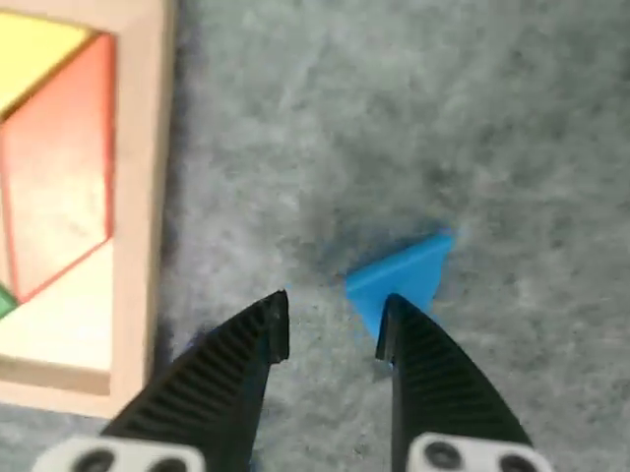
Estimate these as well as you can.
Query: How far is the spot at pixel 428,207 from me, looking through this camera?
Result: 117 millimeters
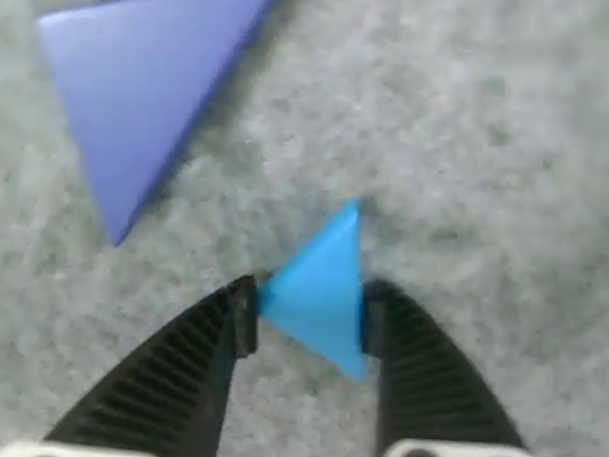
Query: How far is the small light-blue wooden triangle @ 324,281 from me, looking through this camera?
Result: 110 millimeters
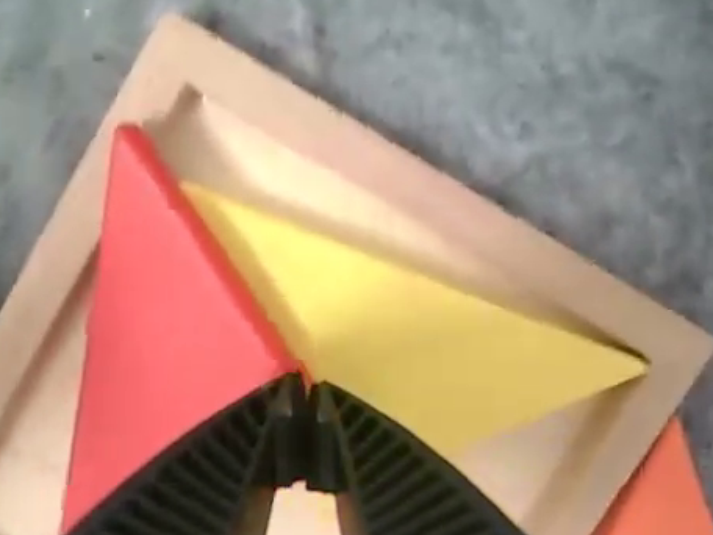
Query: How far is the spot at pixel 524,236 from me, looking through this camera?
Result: 135 millimeters
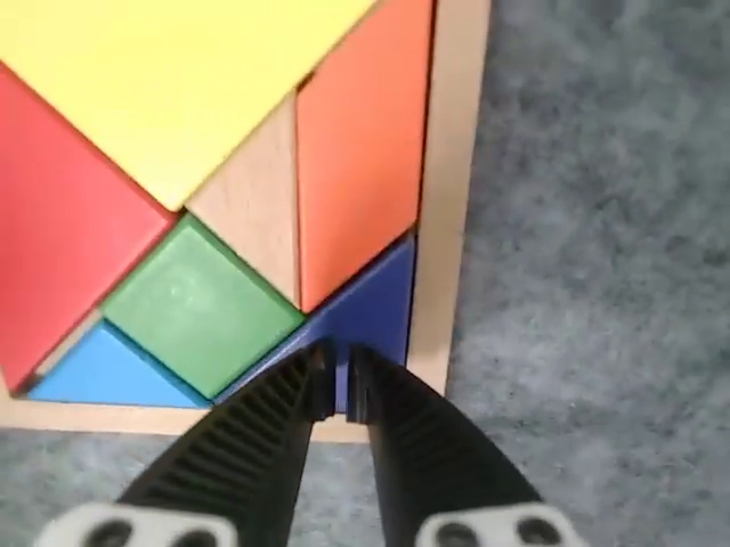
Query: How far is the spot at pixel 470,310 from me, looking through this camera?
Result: 131 millimeters
